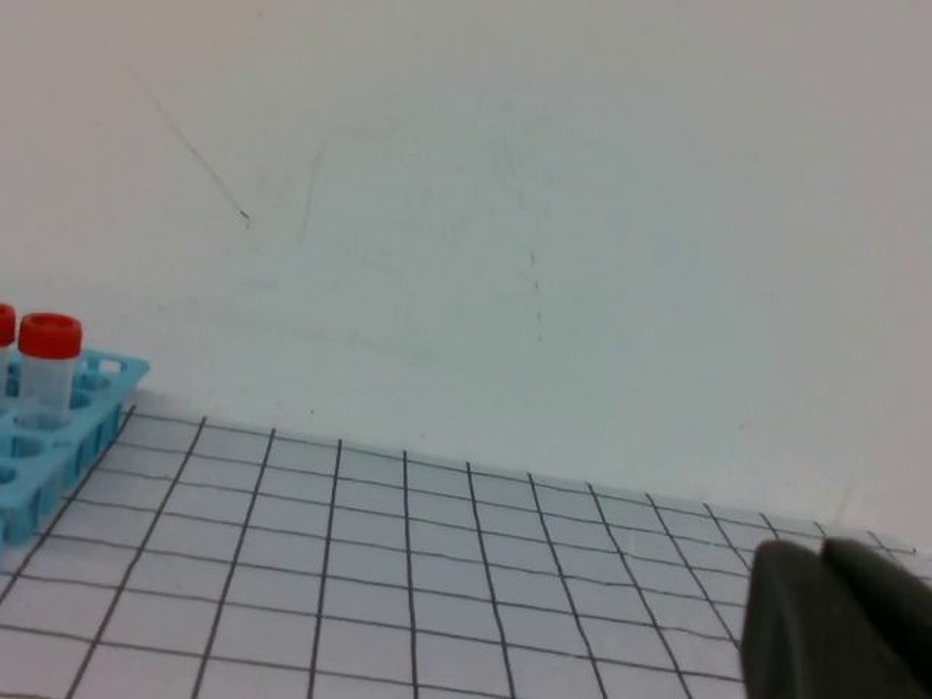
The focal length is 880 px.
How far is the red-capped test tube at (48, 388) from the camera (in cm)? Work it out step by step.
Real size ≈ 6.6 cm
Edge pixels: (48, 429), (50, 314)
Apparent size = √((50 - 48)² + (429 - 314)²) = 115 px
Distance from the camera = focal length × real size / apparent size = 880 × 6.6 / 115 = 50.5 cm
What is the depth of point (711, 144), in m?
0.605
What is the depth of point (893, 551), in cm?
71.0
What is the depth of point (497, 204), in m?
0.605
